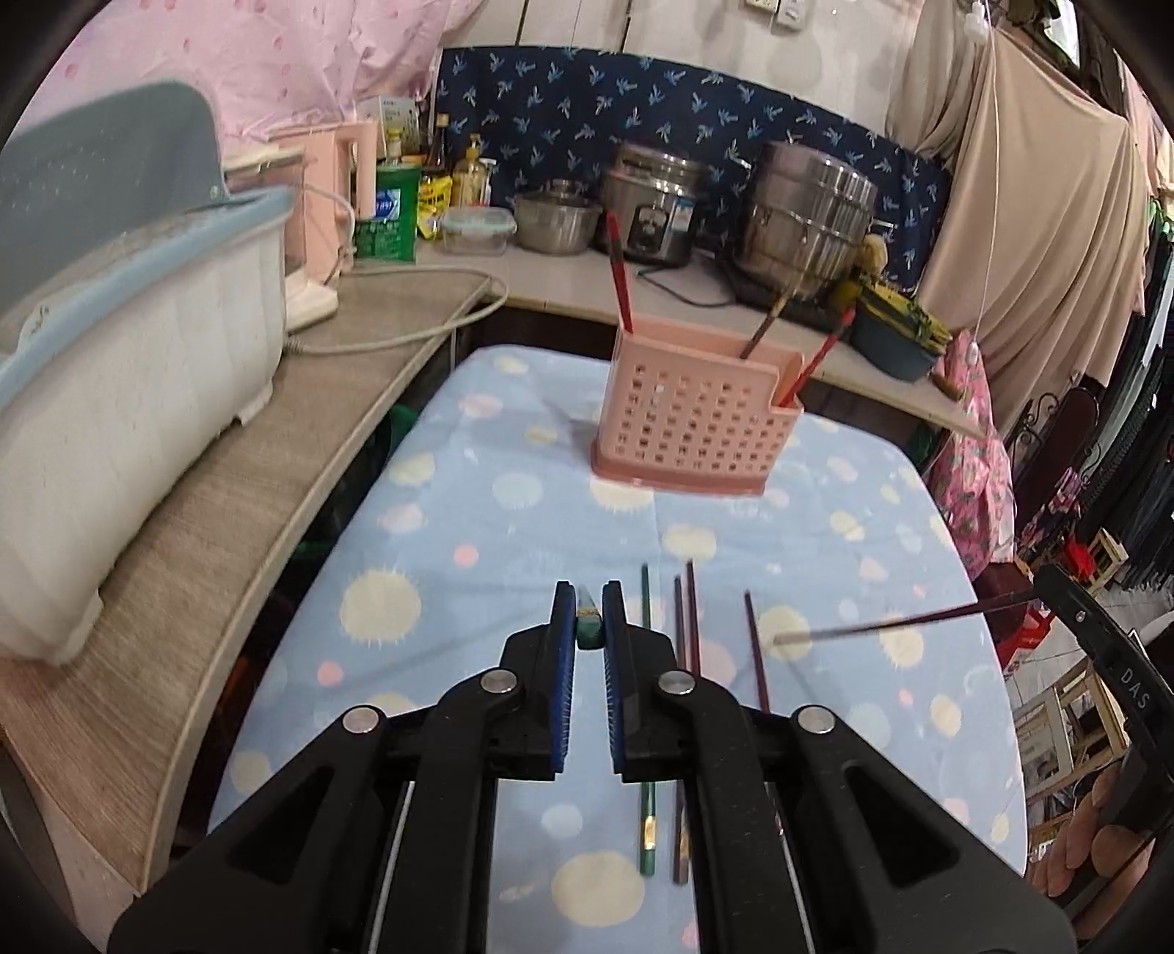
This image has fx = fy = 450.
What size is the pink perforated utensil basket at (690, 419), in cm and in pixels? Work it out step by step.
Actual size: about 15.8 cm
Opposite edges: (684, 491), (717, 330)
Apparent size = sqrt((717 - 684)^2 + (491 - 330)^2) = 164 px
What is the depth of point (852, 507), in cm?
46.5
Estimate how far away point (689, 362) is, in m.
0.349
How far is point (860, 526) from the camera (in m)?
0.441
